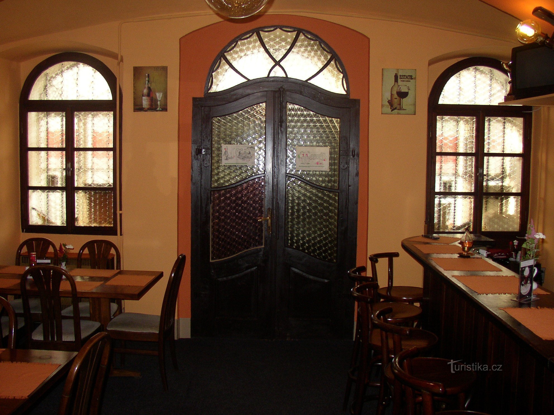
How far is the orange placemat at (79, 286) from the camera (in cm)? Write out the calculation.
Endpoints: (60, 283), (101, 283)
Actual span ≈ 29.5 cm
Span in the image = 101 - 60 = 41 px
Focal length ≈ 450 px
Distance from the camera = focal length · actual span / span in the image = 450 · 29.5 / 41 = 323.8 cm
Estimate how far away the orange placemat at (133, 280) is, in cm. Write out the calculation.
Endpoints: (106, 284), (154, 276)
Actual span ≈ 37.5 cm
Span in the image = √((154 - 106)² + (284 - 276)²) = 49 px
Distance from the camera = focal length · actual span / span in the image = 450 · 37.5 / 49 = 344.4 cm
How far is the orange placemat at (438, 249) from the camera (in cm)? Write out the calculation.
Endpoints: (416, 247), (461, 248)
Actual span ≈ 34.4 cm
Span in the image = √((461 - 416)² + (248 - 247)²) = 45 px
Distance from the camera = focal length · actual span / span in the image = 450 · 34.4 / 45 = 344.0 cm
